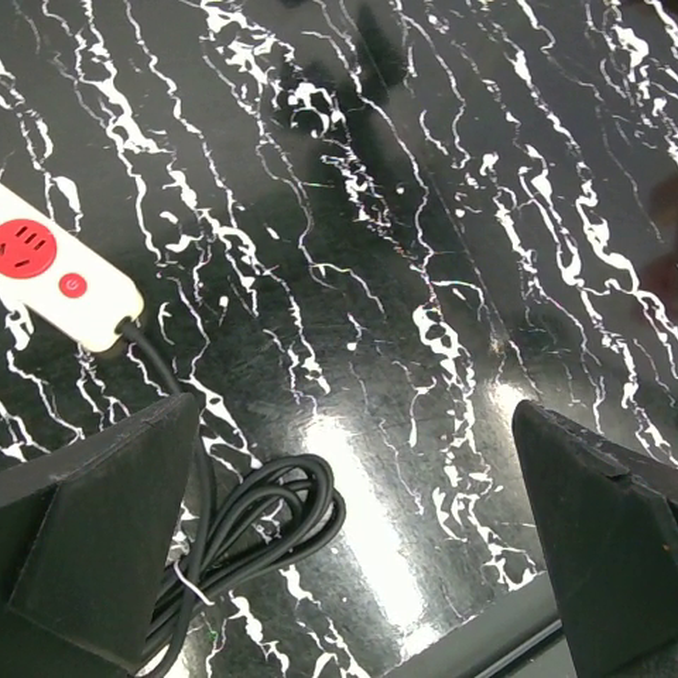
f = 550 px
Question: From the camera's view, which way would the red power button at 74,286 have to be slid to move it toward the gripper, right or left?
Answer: Right

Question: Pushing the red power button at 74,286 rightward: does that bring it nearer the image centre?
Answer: Yes

